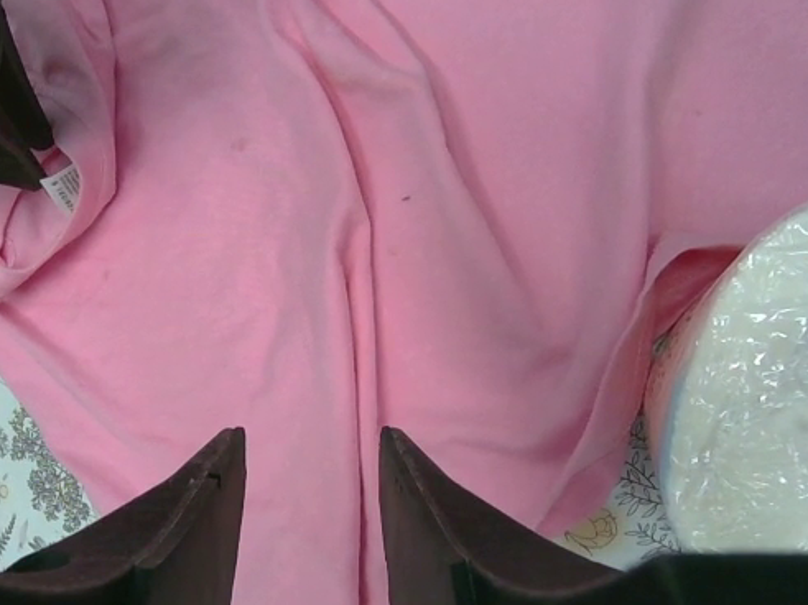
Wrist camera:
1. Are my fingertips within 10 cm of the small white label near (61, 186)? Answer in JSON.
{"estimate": false}
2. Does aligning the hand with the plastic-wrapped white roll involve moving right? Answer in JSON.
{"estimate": true}
